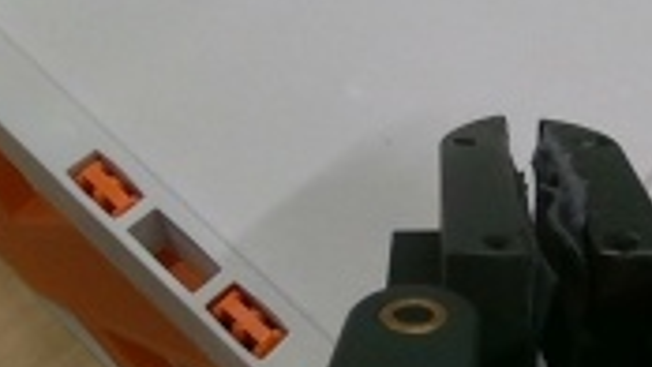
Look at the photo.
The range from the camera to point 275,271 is 0.108 meters.
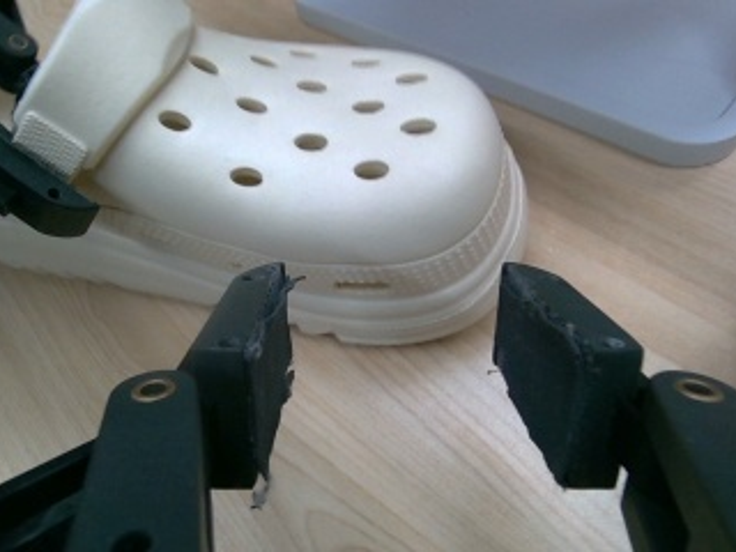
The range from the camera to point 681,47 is 0.208 meters.
